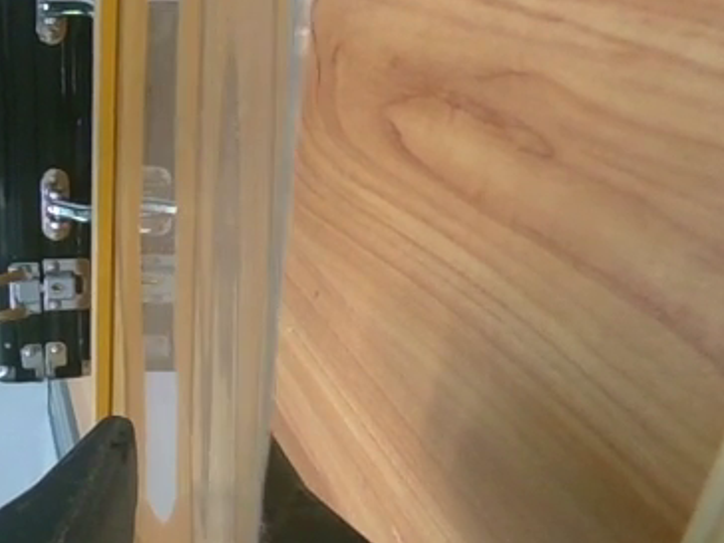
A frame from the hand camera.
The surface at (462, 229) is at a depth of 0.139 m.
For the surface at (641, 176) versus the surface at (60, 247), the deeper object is the surface at (60, 247).
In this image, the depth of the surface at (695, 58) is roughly 0.099 m.
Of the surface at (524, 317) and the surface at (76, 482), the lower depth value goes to the surface at (76, 482).
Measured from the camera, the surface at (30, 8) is 0.384 m away.
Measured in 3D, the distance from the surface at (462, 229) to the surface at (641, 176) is 0.037 m.
